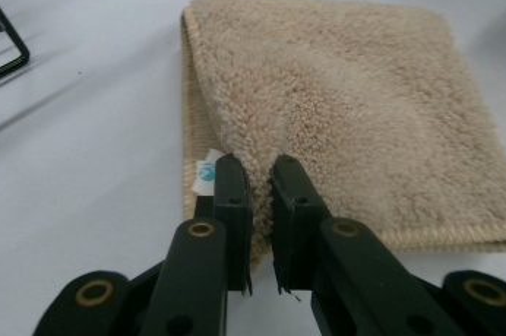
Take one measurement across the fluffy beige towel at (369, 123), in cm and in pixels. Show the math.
Physical span ~ 12.6 cm
Edge pixels: (185, 127), (492, 122)
Span in pixels = sqrt((492 - 185)**2 + (127 - 122)**2) = 307 px
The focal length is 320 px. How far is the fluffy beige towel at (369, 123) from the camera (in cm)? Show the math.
Depth = focal length * physical span / span in pixels = 320 * 12.6 / 307 = 13.1 cm
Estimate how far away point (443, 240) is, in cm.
9.6
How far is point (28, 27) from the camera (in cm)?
16.6
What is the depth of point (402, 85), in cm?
13.0
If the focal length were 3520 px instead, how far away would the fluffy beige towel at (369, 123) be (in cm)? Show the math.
Depth = focal length * physical span / span in pixels = 3520 * 12.6 / 307 = 144.5 cm
